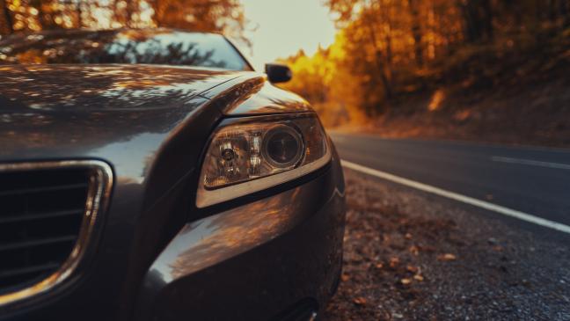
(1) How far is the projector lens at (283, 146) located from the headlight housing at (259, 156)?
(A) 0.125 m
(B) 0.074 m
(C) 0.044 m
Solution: (B)
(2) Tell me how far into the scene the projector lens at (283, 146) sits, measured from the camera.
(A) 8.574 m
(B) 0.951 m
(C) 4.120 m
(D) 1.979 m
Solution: (B)
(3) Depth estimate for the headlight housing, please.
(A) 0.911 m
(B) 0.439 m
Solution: (A)
